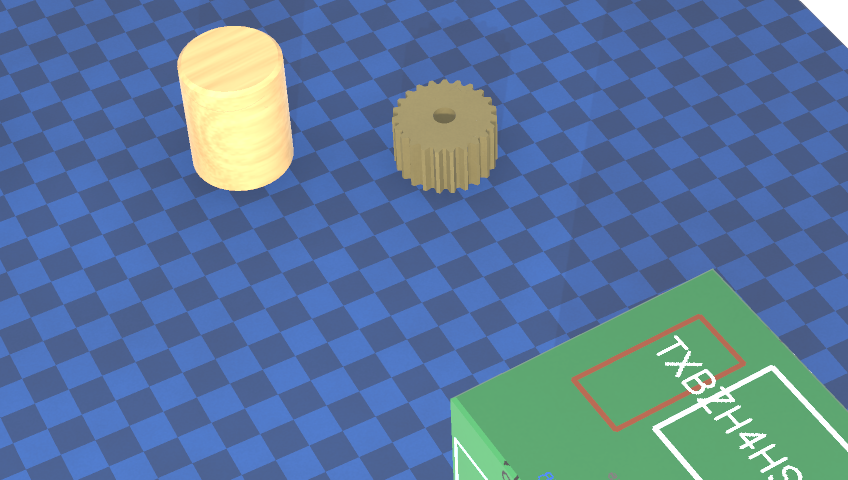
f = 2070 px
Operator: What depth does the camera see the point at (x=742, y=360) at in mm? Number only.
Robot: 391
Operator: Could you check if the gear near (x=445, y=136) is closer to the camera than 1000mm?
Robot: yes
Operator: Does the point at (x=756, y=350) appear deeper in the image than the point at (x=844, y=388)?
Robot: no
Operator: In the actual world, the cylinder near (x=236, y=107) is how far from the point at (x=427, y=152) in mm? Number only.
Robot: 67
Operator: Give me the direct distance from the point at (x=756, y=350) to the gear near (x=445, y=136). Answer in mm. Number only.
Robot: 322
